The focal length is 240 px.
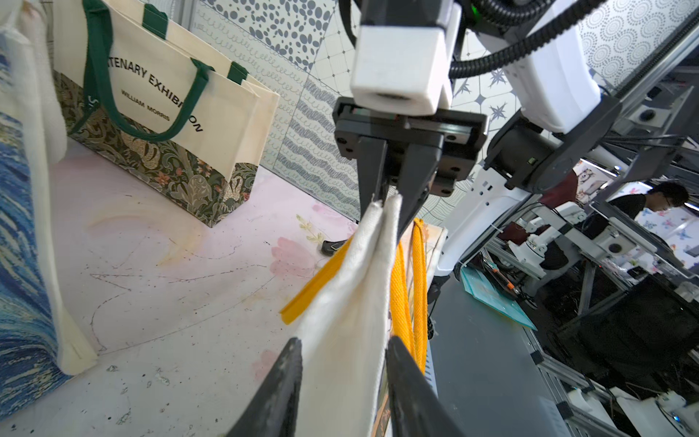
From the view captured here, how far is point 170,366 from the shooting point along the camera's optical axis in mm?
291

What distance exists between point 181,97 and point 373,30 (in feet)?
1.338

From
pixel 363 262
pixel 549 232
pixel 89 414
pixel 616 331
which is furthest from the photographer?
pixel 616 331

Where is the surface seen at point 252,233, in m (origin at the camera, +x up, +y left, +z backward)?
(-0.041, 0.190, -0.507)

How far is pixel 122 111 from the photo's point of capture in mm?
411

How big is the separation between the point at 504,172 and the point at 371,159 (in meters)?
0.312

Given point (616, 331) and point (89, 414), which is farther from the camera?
point (616, 331)

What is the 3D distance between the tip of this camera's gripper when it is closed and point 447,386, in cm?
50.3

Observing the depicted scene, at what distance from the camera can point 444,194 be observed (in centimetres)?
19.7

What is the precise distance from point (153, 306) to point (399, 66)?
39.9 cm

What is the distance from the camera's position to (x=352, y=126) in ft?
0.538

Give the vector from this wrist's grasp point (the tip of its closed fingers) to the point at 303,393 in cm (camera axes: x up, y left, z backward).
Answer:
(-2.2, 1.8, -0.9)

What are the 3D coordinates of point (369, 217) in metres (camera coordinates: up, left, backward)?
(-0.002, -0.013, -0.125)

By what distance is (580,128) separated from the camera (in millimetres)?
304

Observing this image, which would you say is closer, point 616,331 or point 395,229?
point 395,229

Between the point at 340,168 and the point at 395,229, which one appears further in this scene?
the point at 340,168

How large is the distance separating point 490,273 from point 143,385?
99.5cm

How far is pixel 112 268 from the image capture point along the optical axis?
0.333m

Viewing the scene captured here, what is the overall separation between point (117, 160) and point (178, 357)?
364 mm

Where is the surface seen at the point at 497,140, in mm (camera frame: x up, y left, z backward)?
(103, -235, -377)

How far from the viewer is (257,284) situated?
0.429 m

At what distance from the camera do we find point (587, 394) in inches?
27.07

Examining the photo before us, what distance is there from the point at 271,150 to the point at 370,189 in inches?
26.75

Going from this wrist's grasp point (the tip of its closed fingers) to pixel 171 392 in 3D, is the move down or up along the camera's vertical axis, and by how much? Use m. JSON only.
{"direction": "down", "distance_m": 0.139}

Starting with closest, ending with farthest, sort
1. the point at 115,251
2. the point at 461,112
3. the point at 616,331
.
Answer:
the point at 461,112 → the point at 115,251 → the point at 616,331

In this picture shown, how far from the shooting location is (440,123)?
15.7 centimetres

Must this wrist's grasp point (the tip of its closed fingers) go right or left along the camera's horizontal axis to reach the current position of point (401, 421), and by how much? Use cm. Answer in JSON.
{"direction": "right", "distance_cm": 1.7}
